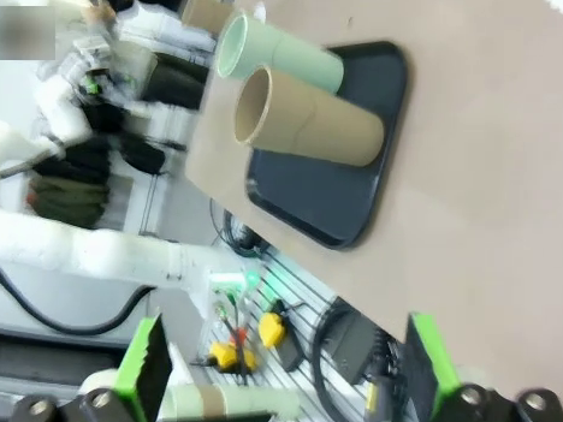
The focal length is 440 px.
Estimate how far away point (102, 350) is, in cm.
490.8
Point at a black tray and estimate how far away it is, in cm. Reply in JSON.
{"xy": [325, 198], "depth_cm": 57.2}
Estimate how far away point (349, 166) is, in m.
0.54
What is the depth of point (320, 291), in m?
0.79
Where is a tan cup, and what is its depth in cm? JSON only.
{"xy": [285, 114], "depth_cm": 41.7}
